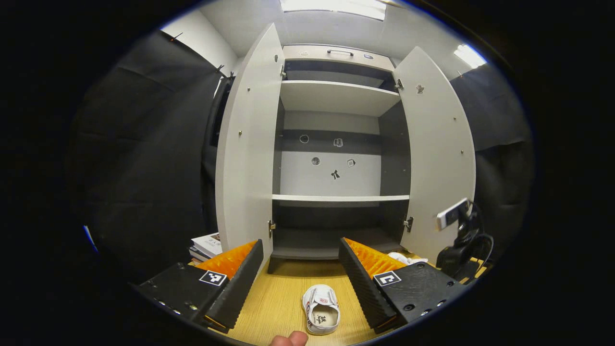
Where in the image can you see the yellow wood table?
(283, 293)

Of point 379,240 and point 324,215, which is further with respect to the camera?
point 324,215

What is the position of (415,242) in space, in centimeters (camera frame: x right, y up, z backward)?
(33.0, -22.9, -33.4)

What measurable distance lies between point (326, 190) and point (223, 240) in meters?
0.576

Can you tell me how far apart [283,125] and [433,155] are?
616 mm

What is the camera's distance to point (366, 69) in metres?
0.472

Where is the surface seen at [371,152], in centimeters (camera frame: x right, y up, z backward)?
(31.6, 12.9, -69.8)

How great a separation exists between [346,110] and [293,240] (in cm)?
67.3

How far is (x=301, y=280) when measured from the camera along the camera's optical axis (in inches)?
15.52

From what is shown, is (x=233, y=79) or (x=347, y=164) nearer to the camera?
(x=347, y=164)

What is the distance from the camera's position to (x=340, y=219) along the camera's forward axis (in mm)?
660

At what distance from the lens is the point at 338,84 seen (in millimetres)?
440

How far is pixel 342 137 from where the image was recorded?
69.6 centimetres

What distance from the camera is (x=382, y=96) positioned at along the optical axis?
1.526 feet

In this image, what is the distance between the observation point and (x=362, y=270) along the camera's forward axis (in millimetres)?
82

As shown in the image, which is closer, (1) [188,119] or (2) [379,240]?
(2) [379,240]

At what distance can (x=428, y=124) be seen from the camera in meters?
0.311

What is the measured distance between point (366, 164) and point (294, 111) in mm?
457
